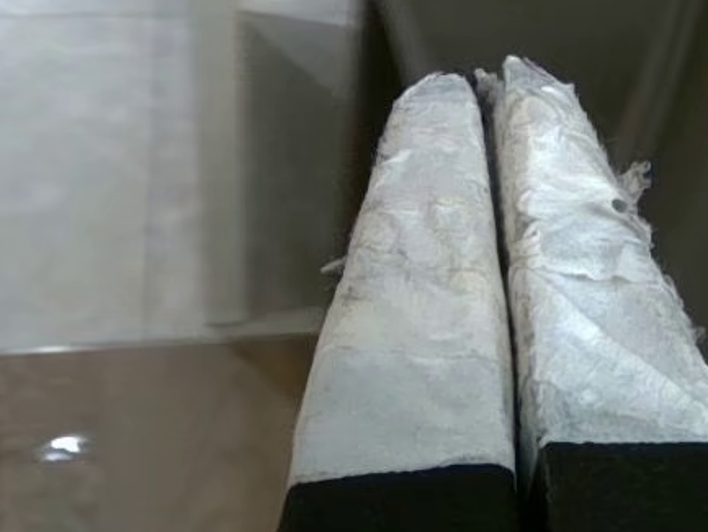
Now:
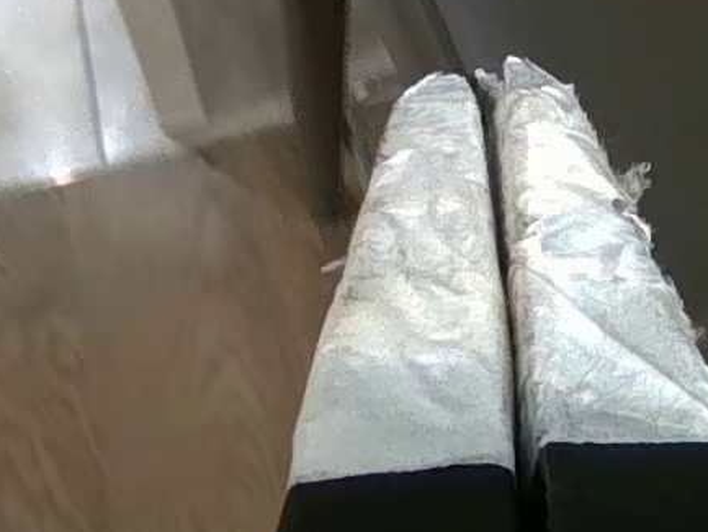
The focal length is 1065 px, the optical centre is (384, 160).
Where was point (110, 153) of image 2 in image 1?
[155, 331]
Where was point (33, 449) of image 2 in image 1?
out of view
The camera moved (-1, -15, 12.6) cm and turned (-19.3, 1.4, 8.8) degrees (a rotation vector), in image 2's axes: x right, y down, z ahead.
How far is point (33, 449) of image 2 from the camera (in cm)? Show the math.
Match in image 1: out of view, so can't triangulate
Estimated depth ≈ 84.5 cm
